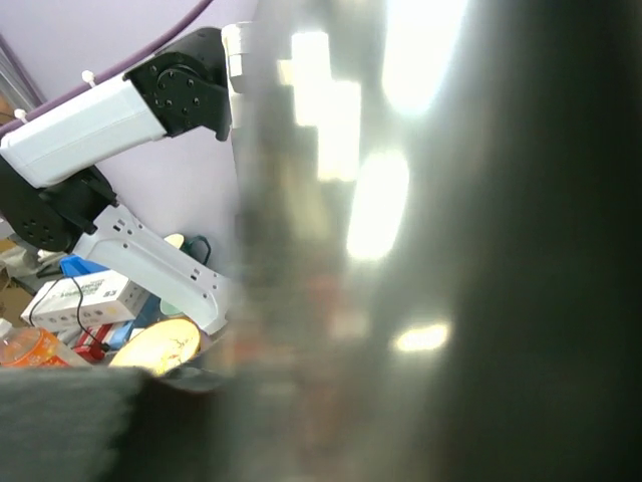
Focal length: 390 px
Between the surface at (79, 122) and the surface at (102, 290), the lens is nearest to the surface at (79, 122).
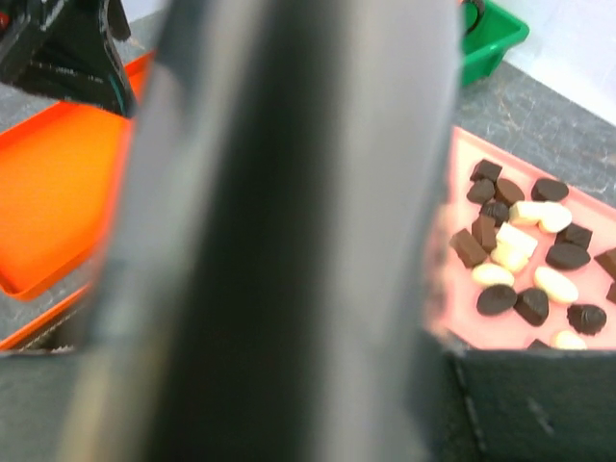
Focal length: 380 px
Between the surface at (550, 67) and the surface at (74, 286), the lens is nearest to the surface at (74, 286).
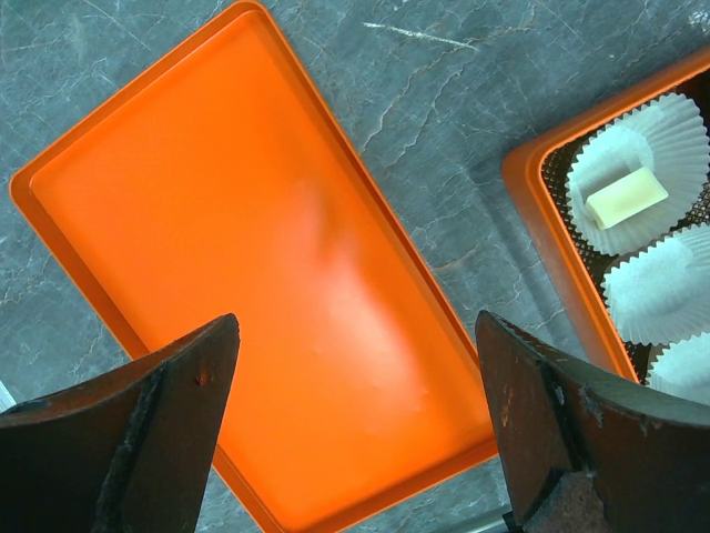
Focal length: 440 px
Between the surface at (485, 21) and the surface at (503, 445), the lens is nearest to the surface at (503, 445).
